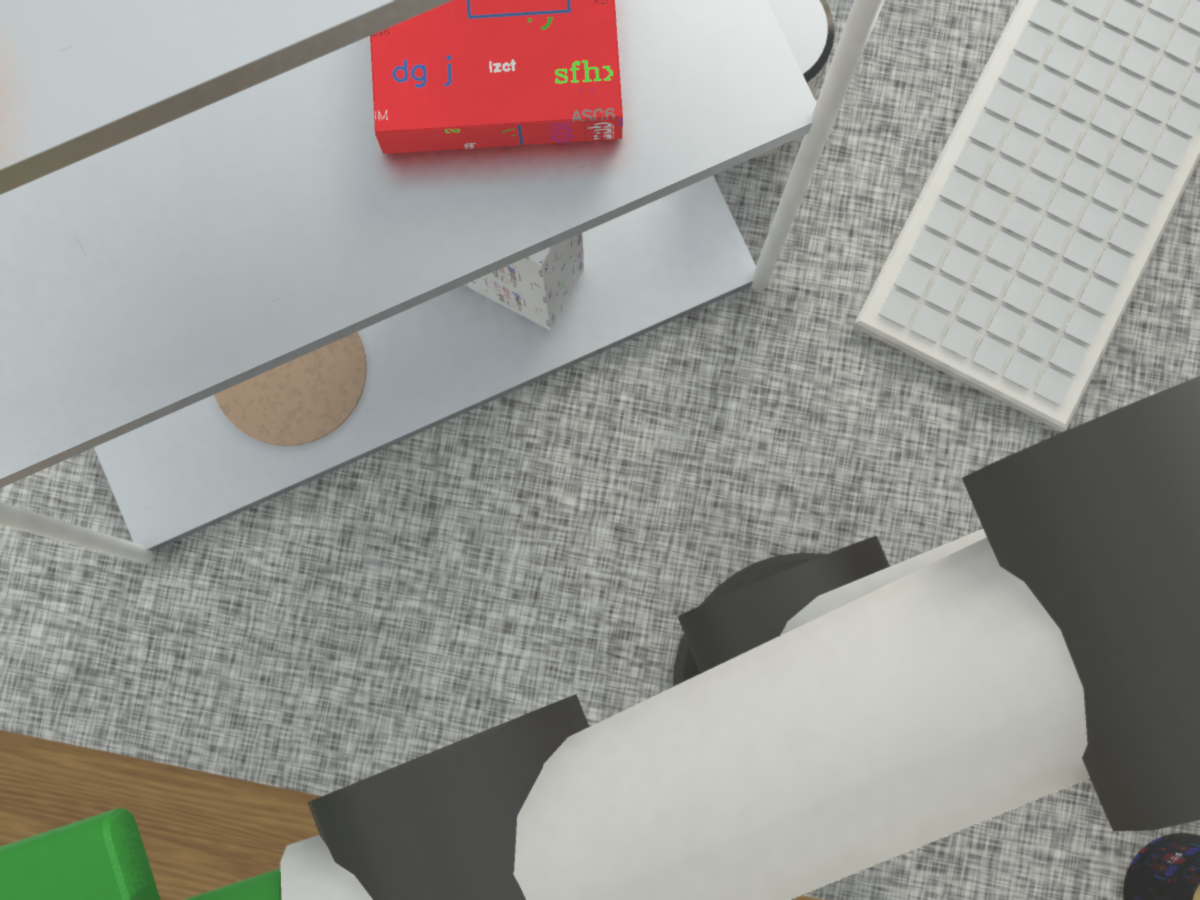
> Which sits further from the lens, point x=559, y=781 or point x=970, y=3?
point x=970, y=3
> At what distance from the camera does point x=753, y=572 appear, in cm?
97.9 centimeters
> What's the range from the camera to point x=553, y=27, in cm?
71.0 centimeters
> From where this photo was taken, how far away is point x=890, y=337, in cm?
101.7 centimeters
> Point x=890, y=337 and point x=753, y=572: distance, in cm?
15.5 centimeters
